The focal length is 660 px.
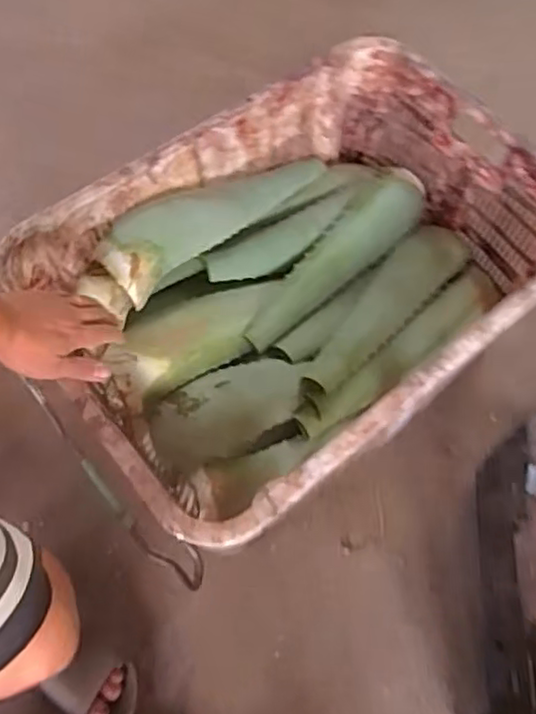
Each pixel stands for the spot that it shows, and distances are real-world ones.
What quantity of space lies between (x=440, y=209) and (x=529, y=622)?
65.1cm

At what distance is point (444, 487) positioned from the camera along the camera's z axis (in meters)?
1.078

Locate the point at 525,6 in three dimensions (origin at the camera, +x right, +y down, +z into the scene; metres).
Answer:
(0.670, -0.913, 1.698)

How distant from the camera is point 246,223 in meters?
0.952

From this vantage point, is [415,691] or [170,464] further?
[415,691]

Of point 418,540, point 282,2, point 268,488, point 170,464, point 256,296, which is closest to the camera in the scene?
point 268,488

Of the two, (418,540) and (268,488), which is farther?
(418,540)

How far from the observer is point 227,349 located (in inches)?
35.06

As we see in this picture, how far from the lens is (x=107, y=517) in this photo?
1.055m

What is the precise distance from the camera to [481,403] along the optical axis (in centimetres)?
112.3

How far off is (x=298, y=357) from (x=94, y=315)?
30.2 cm

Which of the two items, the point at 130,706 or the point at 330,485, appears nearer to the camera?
the point at 130,706

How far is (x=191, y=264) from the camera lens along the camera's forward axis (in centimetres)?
96.5

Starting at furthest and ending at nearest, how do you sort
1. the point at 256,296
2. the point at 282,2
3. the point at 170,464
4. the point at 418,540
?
the point at 282,2 > the point at 418,540 > the point at 256,296 > the point at 170,464

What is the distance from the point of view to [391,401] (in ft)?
2.415

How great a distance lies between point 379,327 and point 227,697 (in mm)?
558

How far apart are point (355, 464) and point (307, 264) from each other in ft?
1.119

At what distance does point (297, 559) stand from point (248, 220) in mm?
524

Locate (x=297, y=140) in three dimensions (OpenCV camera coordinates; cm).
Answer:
(4.7, -35.0, 105.9)

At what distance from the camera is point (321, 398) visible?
2.898ft

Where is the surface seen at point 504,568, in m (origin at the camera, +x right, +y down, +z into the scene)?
(0.360, 0.320, 1.027)

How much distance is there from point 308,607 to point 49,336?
59.7cm

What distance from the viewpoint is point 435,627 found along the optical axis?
3.295ft
